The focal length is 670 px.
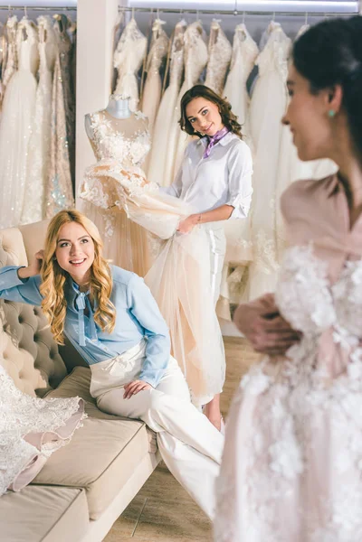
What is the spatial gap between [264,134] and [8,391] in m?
2.43

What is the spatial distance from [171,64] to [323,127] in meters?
3.42

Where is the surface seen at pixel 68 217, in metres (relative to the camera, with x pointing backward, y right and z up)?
(-2.26, -0.38, 0.18)

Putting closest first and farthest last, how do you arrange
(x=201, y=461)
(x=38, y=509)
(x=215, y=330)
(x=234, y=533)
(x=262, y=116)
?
(x=234, y=533), (x=38, y=509), (x=201, y=461), (x=215, y=330), (x=262, y=116)

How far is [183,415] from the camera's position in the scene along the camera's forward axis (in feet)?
7.10

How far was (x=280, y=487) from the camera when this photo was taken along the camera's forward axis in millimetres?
929

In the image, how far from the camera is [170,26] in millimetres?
4566

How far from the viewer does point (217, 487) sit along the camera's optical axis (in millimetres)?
983

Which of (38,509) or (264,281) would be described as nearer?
(38,509)

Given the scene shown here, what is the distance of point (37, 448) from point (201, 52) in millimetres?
2892

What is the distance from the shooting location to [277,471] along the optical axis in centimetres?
92

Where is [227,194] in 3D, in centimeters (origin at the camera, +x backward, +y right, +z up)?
(-310, 22, 35)

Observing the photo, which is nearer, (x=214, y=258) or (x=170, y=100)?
(x=214, y=258)

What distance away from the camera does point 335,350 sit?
2.97 feet

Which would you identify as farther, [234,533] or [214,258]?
[214,258]

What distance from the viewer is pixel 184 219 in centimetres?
296

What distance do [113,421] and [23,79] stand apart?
9.28 ft

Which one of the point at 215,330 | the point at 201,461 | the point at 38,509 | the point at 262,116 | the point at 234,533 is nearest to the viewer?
the point at 234,533

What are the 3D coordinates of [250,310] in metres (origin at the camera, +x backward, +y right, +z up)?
(-1.02, 0.11, -0.06)

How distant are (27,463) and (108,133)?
75.8 inches

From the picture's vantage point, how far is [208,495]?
2.07m

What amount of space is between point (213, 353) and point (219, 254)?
1.62ft

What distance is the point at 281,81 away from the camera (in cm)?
398
